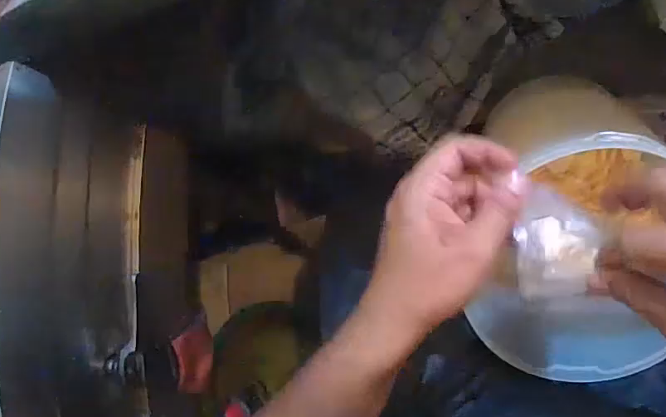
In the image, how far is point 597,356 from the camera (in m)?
0.418

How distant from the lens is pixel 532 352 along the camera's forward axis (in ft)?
1.405

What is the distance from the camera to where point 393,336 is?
0.289 m

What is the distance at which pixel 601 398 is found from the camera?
383 millimetres

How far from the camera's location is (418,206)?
0.292m

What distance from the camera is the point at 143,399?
540 millimetres

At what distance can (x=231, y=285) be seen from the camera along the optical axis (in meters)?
1.139

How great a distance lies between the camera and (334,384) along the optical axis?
303 millimetres

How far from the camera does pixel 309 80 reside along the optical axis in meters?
0.632
